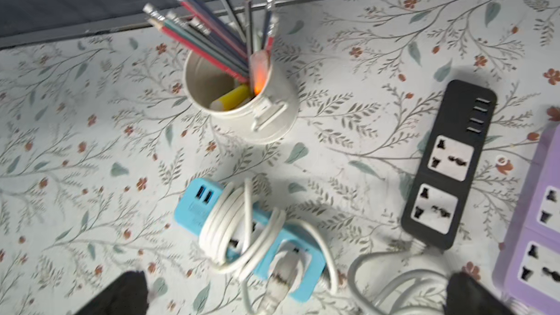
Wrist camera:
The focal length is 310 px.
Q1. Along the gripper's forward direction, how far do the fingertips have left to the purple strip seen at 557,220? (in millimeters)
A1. Something like 139 mm.

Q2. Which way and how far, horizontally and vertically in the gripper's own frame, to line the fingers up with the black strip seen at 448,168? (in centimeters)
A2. In gripper coordinates, pointing the fingers straight at the black strip seen at 448,168 calls for a shift of 14.4 cm right and 9.0 cm down.

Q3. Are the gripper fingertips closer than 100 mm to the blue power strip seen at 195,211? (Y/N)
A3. N.

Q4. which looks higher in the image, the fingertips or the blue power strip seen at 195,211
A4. The blue power strip seen at 195,211 is higher in the image.

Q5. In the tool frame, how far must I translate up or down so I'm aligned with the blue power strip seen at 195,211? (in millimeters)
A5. The TCP, moving up or down in the tool frame to center on the blue power strip seen at 195,211, needs to go 135 mm down.

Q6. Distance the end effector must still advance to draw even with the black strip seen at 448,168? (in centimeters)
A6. 18.6 cm from the fingertips.

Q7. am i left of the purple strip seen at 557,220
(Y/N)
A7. Y.

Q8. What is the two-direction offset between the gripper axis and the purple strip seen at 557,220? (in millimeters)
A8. To center the purple strip seen at 557,220 on the tool axis, the gripper moves 222 mm right and 107 mm down.

